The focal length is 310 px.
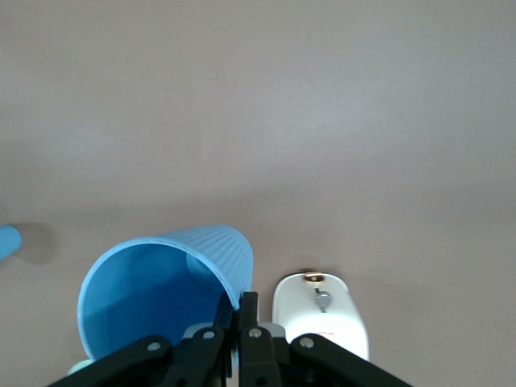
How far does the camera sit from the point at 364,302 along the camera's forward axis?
590 mm

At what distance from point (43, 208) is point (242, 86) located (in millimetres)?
448

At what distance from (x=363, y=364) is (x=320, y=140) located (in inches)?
18.83

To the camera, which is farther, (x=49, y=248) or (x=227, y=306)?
(x=49, y=248)

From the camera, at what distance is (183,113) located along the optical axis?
0.552 meters

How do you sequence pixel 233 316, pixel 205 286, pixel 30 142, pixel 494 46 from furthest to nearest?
pixel 30 142 > pixel 494 46 > pixel 205 286 > pixel 233 316

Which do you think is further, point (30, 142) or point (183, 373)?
point (30, 142)

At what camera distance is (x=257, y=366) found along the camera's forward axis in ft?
0.299

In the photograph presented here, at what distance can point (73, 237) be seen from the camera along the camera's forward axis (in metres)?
0.605

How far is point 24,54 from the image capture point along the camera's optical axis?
1.813 ft

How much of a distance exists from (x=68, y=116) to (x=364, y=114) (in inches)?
20.84

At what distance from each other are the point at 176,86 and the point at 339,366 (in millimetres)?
539

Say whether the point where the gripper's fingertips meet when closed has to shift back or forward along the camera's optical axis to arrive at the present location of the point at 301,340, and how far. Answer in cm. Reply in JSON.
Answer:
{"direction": "back", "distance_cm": 5.4}

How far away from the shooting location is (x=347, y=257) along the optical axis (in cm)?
57.7

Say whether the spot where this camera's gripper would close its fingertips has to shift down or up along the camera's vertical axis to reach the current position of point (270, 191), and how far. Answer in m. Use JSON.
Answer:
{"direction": "up", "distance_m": 0.066}

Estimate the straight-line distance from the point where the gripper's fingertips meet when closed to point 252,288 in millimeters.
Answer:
452

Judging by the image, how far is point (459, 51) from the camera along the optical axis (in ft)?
1.666

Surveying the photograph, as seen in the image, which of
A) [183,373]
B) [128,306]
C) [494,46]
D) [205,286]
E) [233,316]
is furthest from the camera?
[494,46]

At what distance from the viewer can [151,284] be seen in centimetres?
19.5

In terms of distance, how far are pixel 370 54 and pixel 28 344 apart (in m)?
0.880

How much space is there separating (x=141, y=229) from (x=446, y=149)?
0.570 m

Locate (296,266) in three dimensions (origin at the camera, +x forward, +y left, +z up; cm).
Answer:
(58.7, -6.8, -13.5)

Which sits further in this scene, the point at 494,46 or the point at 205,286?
the point at 494,46

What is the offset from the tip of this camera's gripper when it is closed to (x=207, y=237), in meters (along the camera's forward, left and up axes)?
(0.010, 0.018, 0.036)

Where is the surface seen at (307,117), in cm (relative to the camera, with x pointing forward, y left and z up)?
(54.1, -8.2, 13.3)

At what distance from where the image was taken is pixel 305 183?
0.560m

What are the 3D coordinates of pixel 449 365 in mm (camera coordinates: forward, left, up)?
(600, -368, -332)
